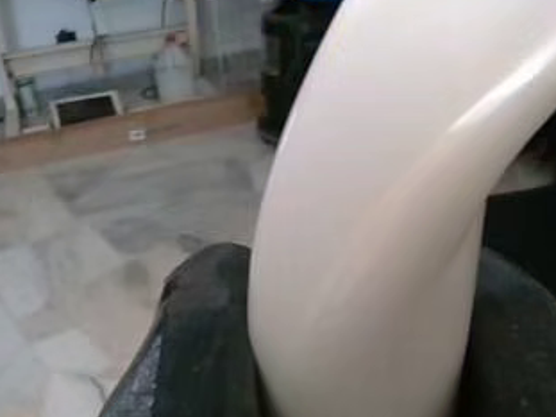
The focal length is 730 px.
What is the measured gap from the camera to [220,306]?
0.072 metres

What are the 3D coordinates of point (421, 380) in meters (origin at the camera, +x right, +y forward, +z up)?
(0.013, 0.063, -0.015)

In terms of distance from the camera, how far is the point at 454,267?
0.059 metres

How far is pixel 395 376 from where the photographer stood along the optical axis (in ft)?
0.202

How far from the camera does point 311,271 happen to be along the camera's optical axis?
60 mm

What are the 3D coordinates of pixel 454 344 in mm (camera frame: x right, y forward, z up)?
(16, 64, -12)

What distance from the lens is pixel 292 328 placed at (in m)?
0.062

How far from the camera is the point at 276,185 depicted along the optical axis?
6.4 centimetres

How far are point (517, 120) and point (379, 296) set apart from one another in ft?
0.058

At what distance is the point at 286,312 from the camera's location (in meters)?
0.062

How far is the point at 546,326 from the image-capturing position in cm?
7.0

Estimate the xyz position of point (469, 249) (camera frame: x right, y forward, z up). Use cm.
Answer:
(1.6, 6.0, -0.4)

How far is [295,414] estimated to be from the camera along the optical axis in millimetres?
65
